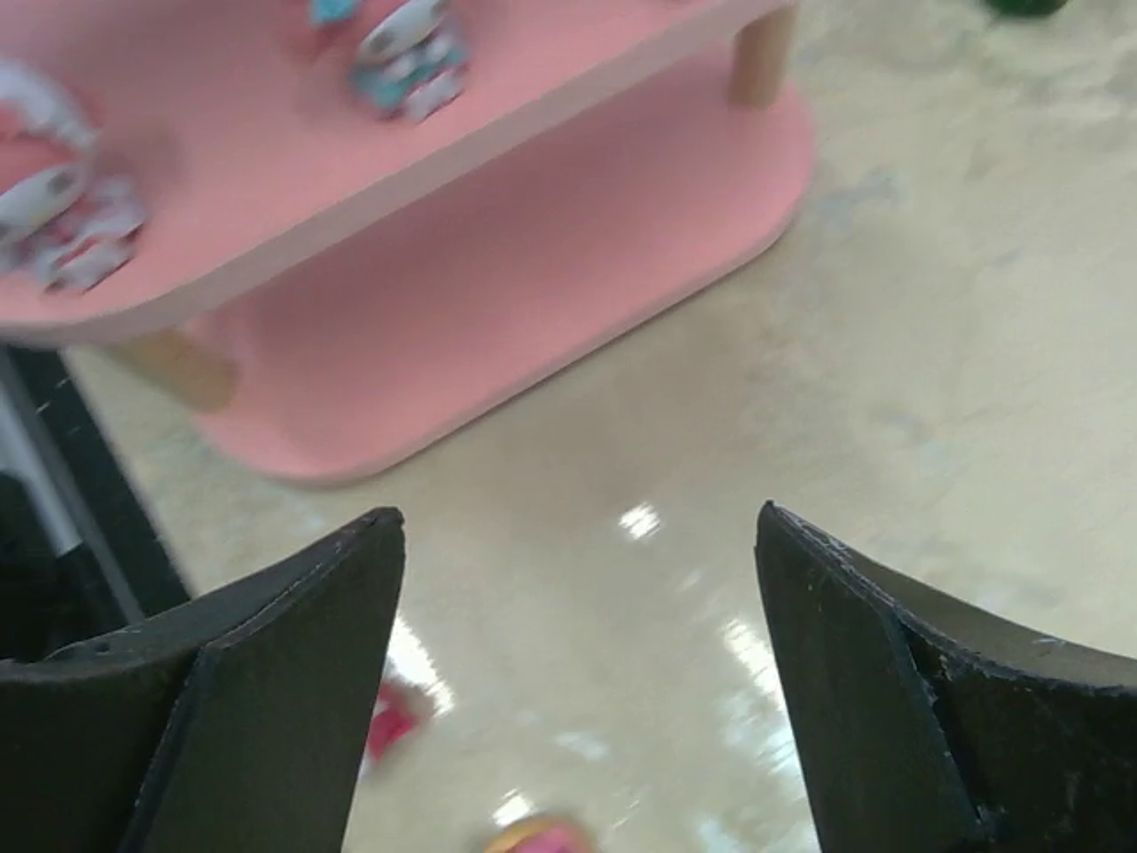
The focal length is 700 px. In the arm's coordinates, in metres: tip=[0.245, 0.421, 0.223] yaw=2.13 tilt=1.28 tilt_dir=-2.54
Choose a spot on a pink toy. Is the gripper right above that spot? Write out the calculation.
Pink toy: pixel (73, 221)
Where the gripper would land: (631, 640)
Offset right in the picture ≈ -0.143 m
Offset up in the picture ≈ 0.091 m
Picture right, in the arm's axes = (cos(yaw), sin(yaw)) = (cos(2.13), sin(2.13)) = (-0.531, 0.848)
Picture up, in the arm's axes = (-sin(yaw), cos(yaw)) = (-0.848, -0.531)
Move = offset right · picture right + offset up · picture up = -0.143 · (-0.531, 0.848) + 0.091 · (-0.848, -0.531) = (-0.001, -0.170) m
Target = tip + move = (0.245, 0.421) + (-0.001, -0.170) = (0.244, 0.251) m
Distance to move = √((-0.001)² + (-0.170)²) = 0.170 m
Lined up (within 0.02 m)? 0.170 ≥ 0.02, so no
